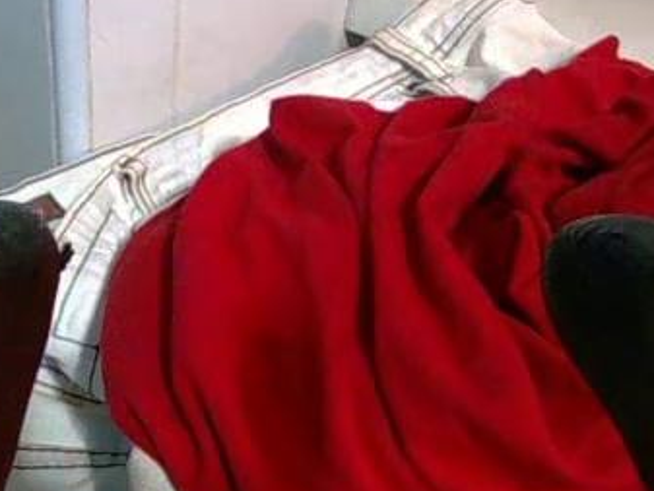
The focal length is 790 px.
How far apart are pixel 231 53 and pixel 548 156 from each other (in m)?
0.220

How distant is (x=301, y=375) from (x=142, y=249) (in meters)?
0.068

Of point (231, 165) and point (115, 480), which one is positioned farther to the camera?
point (231, 165)

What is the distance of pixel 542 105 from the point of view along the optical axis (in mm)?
286

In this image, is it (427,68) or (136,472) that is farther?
(427,68)

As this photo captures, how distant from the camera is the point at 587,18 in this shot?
474 millimetres

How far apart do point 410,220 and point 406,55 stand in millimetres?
177

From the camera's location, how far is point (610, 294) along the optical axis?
91 mm

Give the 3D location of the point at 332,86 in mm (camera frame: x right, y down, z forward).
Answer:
(2, -75, 363)

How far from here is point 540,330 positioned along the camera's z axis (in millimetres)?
194

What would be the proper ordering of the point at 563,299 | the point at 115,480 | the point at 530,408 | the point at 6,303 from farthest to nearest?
the point at 115,480
the point at 530,408
the point at 563,299
the point at 6,303

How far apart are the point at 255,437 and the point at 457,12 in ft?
0.869

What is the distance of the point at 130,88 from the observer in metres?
0.344

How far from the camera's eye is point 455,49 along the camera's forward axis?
1.232 feet

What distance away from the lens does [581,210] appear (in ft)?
0.641

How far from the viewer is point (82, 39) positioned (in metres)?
0.307

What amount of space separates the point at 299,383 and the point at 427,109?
0.144m

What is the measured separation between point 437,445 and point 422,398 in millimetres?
11

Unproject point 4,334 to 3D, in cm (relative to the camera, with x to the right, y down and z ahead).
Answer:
(-3.4, 0.9, 8.0)

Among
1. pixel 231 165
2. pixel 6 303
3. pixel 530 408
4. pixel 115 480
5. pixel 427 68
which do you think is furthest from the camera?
pixel 427 68

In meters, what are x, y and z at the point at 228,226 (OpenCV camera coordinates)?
(-0.029, -0.006, 0.224)

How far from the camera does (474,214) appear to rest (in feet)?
0.737
